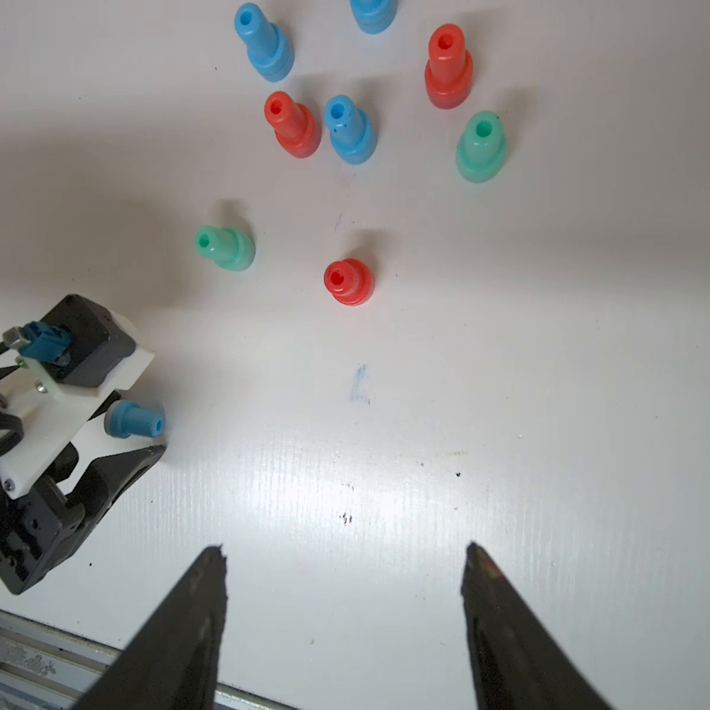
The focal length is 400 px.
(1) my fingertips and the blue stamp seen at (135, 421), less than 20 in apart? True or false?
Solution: true
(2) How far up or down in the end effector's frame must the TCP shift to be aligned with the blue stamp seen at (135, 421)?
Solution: 3.1 in down
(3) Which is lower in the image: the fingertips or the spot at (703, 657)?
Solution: the spot at (703, 657)
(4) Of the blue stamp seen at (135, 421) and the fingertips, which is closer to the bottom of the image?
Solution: the fingertips
